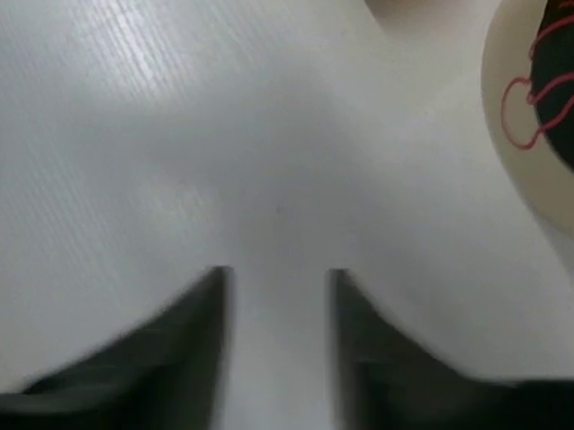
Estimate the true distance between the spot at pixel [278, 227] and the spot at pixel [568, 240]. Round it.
17 centimetres
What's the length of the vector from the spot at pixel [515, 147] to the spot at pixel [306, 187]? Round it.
11 centimetres
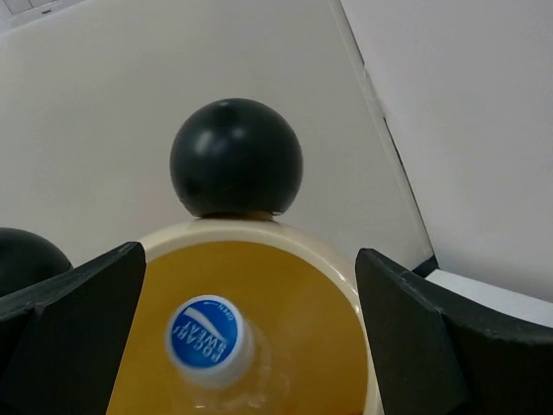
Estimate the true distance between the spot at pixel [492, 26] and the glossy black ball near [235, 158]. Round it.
35 centimetres
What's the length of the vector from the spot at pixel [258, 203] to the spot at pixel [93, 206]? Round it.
32 centimetres
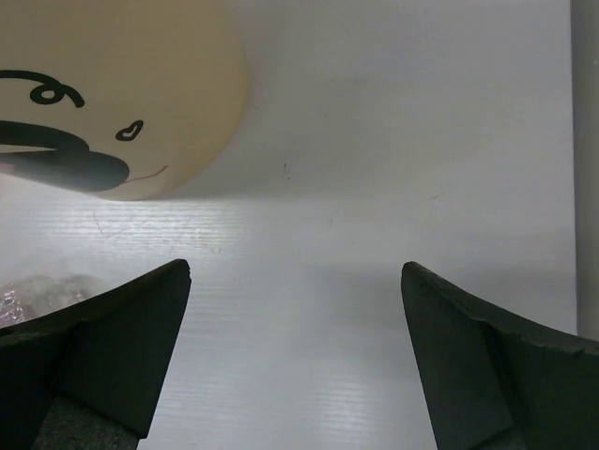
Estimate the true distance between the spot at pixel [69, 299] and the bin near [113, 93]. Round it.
21 centimetres
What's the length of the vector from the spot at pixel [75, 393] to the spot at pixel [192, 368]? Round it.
23 centimetres
